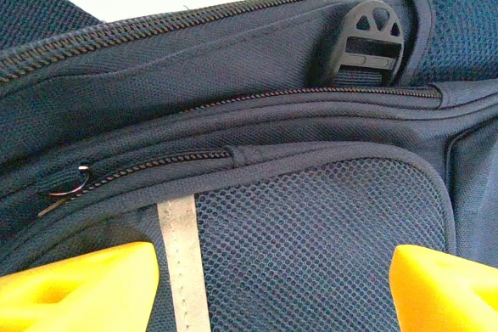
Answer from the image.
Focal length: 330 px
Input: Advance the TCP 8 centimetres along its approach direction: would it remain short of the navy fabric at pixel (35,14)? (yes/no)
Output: no
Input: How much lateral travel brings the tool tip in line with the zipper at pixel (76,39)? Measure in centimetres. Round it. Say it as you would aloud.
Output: five centimetres to the left
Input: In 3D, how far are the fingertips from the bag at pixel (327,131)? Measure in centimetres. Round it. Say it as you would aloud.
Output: four centimetres
